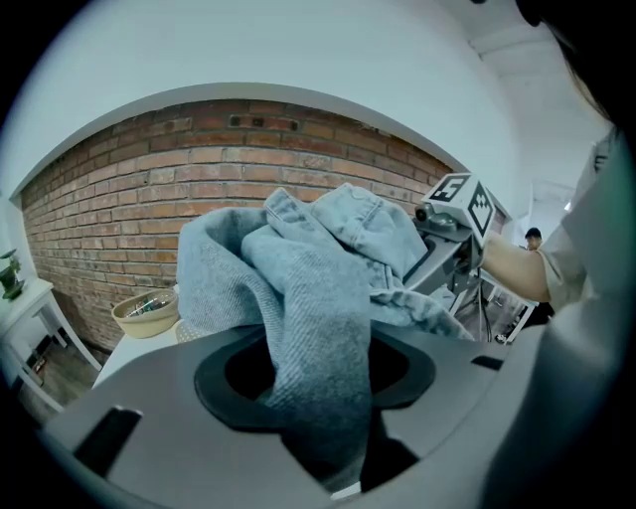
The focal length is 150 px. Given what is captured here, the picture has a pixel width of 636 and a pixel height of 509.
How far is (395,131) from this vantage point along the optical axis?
1.392 ft

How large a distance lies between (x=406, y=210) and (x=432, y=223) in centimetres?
58.2

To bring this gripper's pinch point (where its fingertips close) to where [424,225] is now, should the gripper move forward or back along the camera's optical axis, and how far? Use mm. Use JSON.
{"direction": "forward", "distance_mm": 75}

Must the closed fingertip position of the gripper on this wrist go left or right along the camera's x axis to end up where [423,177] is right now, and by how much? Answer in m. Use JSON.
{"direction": "right", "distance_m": 0.542}

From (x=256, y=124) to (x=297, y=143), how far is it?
15.0cm

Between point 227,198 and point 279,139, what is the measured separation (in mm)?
262

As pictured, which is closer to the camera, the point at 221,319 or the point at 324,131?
the point at 221,319

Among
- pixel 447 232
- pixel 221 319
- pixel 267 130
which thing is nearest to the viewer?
pixel 221 319

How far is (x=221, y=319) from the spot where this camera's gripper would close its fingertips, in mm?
73

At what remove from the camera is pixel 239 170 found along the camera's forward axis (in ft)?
1.39

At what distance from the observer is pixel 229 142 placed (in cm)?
38.1

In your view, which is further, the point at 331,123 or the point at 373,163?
the point at 373,163

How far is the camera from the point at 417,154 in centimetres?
55.8

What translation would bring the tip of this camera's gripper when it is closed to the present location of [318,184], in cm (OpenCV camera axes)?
(0.7, -29.3, 39.8)

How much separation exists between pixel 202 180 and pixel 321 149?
41.8cm

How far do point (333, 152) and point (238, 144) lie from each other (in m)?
0.32

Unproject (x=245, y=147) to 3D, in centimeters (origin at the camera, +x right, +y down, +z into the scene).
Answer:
(-22.1, -33.6, 40.2)

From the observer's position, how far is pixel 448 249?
5.30 inches

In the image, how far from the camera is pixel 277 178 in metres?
0.47

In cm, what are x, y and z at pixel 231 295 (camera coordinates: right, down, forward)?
(-4.2, 2.2, 6.8)

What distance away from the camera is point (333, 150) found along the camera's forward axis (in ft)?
1.56

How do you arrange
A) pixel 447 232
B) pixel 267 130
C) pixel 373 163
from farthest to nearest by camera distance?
pixel 373 163 → pixel 267 130 → pixel 447 232

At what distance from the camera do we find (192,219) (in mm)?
430

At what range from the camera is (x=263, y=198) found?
47.7cm

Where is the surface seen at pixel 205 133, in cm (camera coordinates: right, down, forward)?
(-35.5, -38.3, 34.5)

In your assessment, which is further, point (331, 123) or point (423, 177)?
point (423, 177)

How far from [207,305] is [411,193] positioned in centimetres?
82.7
